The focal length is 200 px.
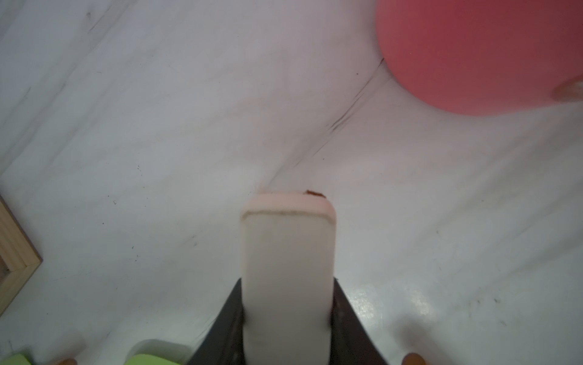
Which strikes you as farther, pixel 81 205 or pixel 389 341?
pixel 81 205

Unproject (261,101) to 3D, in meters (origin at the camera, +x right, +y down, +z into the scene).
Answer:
(-0.023, -0.066, 0.195)

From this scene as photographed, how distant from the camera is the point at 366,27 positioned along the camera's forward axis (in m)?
0.175

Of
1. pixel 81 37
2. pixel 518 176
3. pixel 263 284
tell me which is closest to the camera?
pixel 263 284

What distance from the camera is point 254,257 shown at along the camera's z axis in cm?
6.6

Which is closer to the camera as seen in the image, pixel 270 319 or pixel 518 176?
pixel 270 319

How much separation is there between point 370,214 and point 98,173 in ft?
0.978

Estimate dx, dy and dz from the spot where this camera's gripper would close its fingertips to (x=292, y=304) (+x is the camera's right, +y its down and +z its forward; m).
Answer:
(0.002, -0.012, -0.029)

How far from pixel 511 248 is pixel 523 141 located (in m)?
0.078

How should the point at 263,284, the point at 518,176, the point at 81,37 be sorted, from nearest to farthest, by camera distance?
the point at 263,284 < the point at 518,176 < the point at 81,37

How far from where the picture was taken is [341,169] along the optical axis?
0.601 ft

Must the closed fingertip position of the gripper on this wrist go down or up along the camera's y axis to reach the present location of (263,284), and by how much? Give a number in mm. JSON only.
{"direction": "up", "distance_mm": 17}

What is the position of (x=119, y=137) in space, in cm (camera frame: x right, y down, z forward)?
(-18.6, -3.9, 22.8)

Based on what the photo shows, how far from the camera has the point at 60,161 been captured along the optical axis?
0.806 feet

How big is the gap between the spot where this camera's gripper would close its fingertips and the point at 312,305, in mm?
32

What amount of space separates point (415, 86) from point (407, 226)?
10.8 centimetres

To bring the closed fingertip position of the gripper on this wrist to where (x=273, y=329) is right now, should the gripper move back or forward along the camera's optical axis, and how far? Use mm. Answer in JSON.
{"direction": "back", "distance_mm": 28}

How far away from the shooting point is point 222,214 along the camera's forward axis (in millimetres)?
207

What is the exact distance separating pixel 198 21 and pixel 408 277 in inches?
11.80

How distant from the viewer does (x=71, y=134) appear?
24.1cm

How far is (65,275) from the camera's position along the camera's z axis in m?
0.250

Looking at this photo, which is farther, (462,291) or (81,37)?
(81,37)

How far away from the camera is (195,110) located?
0.209 meters

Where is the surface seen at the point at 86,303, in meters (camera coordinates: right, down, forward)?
(-0.238, 0.144, 0.245)

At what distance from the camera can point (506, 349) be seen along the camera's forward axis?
0.164m

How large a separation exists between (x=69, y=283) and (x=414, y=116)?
1.368ft

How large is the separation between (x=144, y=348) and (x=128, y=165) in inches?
7.61
